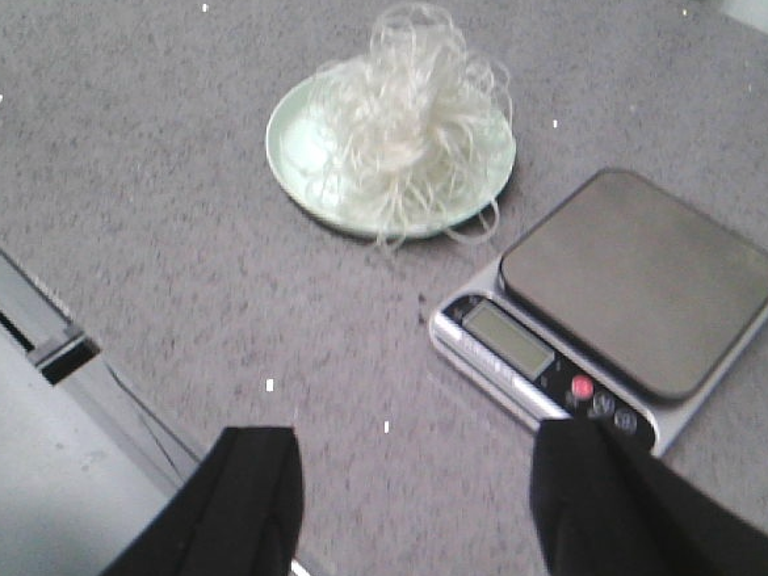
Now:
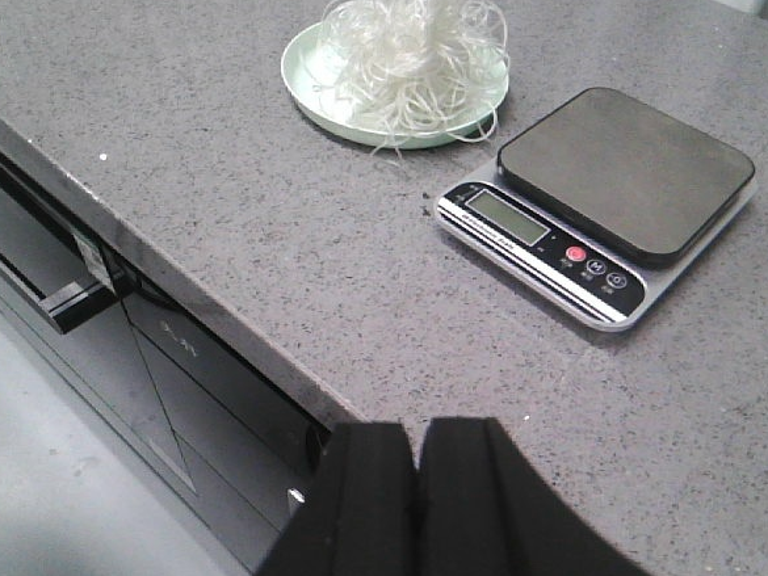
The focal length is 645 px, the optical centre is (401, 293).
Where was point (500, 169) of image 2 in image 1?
[502, 282]
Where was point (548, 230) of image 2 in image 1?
[552, 357]
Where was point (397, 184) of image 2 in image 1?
[391, 284]
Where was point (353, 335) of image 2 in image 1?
[340, 483]
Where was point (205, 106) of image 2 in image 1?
[185, 186]
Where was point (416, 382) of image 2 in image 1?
[407, 543]
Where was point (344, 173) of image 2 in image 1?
[334, 271]
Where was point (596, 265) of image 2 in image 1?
[603, 403]
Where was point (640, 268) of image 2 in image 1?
[651, 407]
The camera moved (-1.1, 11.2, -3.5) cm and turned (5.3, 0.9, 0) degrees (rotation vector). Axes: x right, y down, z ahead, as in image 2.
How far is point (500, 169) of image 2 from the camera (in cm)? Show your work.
In image 1: (502, 282)
Lens distortion: small
Corrected for the turn = (502, 282) rotated by (-5.3, -0.9, 0) degrees = (492, 342)
Shift in y = 342 - 169 = 173 px
Pixels from centre = 342 - 293 = 49 px
Depth = (focal length · move down - pixels from centre · move ahead) / shift = (645 · 11.2 - 49 · (-3.5)) / 173 = (7224 - (-171.5)) / 173 = 7395.5 / 173 = 42.7 cm
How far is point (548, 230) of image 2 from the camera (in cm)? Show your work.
In image 1: (552, 357)
Lens distortion: small
Corrected for the turn = (552, 357) rotated by (-5.3, -0.9, 0) degrees = (543, 418)
Shift in y = 418 - 230 = 188 px
Pixels from centre = 418 - 293 = 125 px
Depth = (focal length · move down - pixels from centre · move ahead) / shift = (645 · 11.2 - 125 · (-3.5)) / 188 = (7224 - (-437.5)) / 188 = 7661.5 / 188 = 40.8 cm
